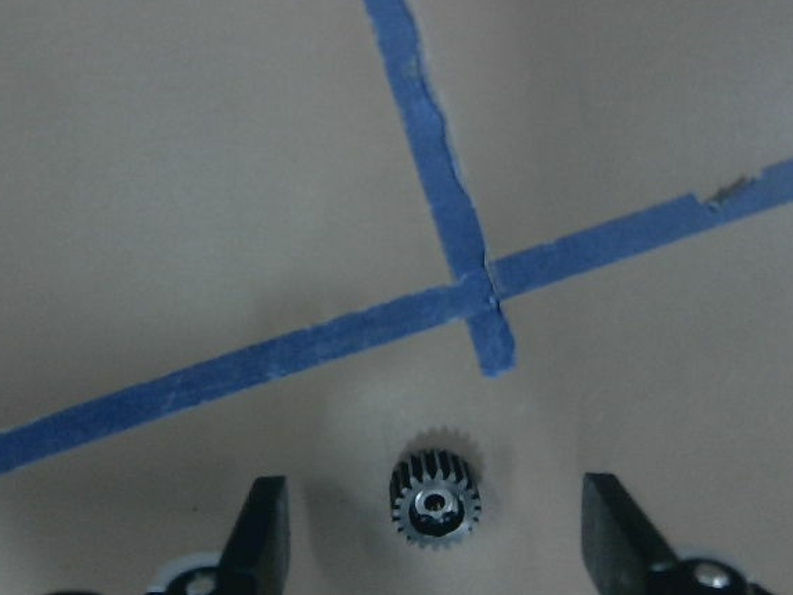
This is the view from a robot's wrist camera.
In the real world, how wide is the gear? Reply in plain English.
Roughly 2.2 centimetres.
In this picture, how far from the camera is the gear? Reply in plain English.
16.0 centimetres from the camera.
